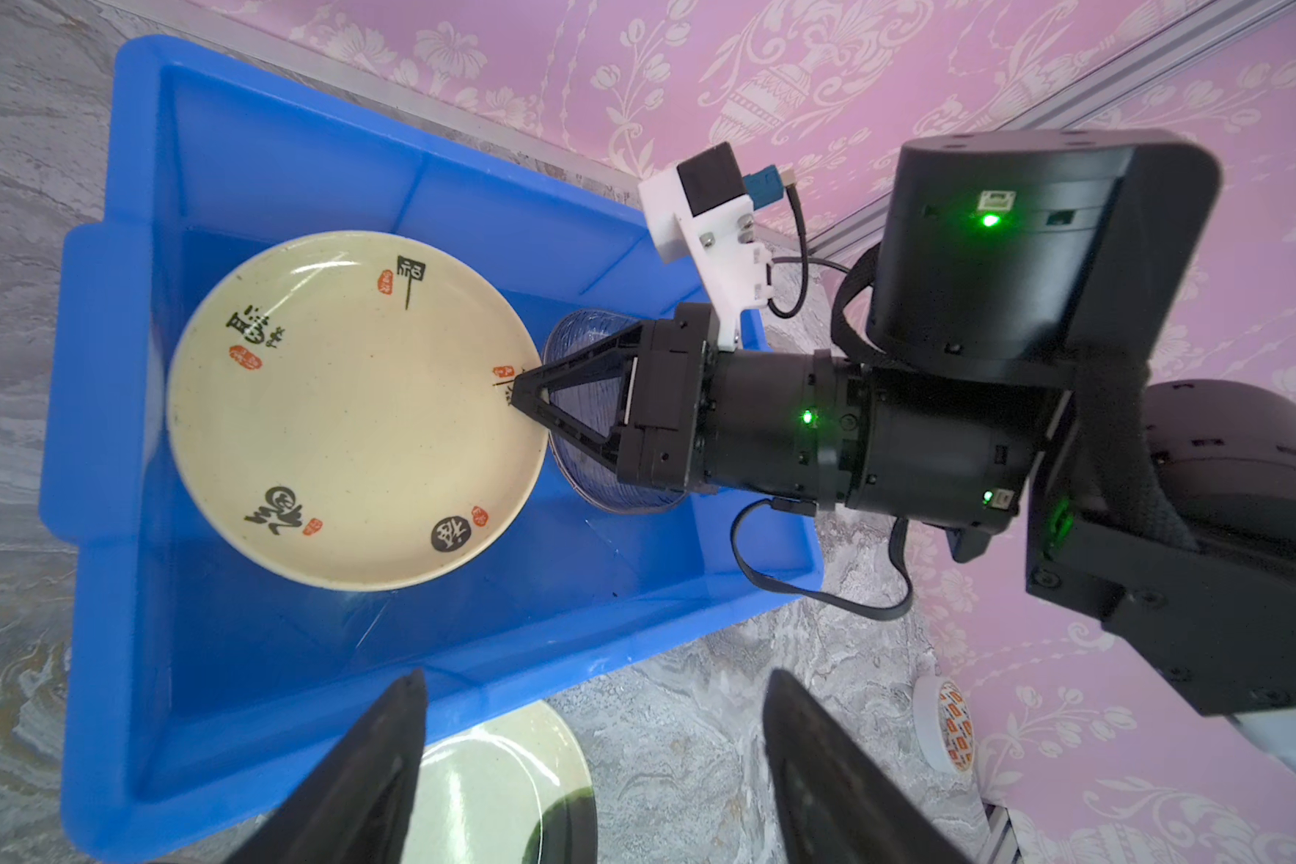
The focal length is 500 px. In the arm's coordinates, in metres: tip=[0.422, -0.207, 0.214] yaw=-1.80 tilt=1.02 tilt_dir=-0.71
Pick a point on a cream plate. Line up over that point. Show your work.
Cream plate: pixel (352, 412)
Where the gripper would land: (344, 663)
Error right in the picture ≈ -0.023 m
Error up in the picture ≈ 0.102 m
Picture right, in the arm's axes = (cos(yaw), sin(yaw)) = (cos(-1.80), sin(-1.80)) = (-0.227, -0.974)
Picture up, in the arm's axes = (-sin(yaw), cos(yaw)) = (0.974, -0.227)
Move = error right × picture right + error up × picture up = -0.023 × (-0.227, -0.974) + 0.102 × (0.974, -0.227) = (0.105, -0.001) m
New position = tip + move = (0.422, -0.207) + (0.105, -0.001) = (0.527, -0.208) m
Distance to move = √(0.105² + (-0.001)²) = 0.105 m
Lined up before the move (within 0.02 m)? 0.105 ≥ 0.02, so no
